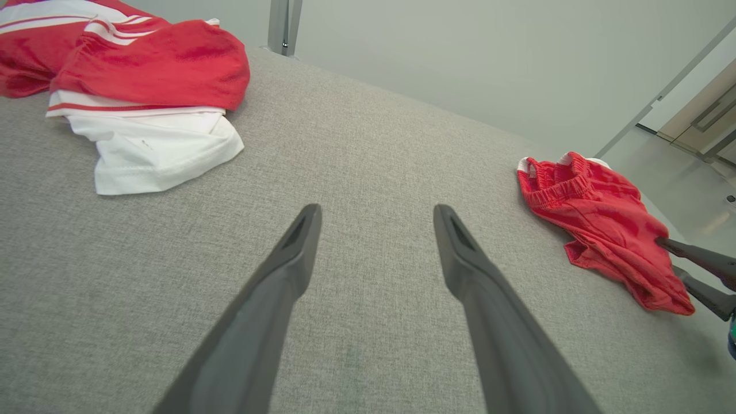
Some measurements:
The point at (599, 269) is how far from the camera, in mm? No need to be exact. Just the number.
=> 263
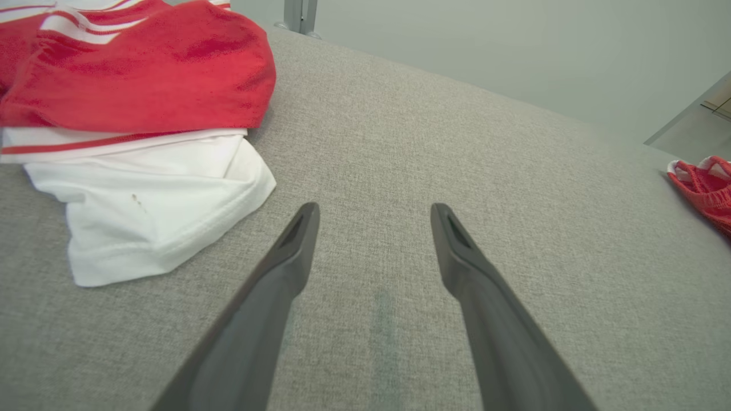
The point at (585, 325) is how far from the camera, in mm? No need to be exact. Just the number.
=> 164
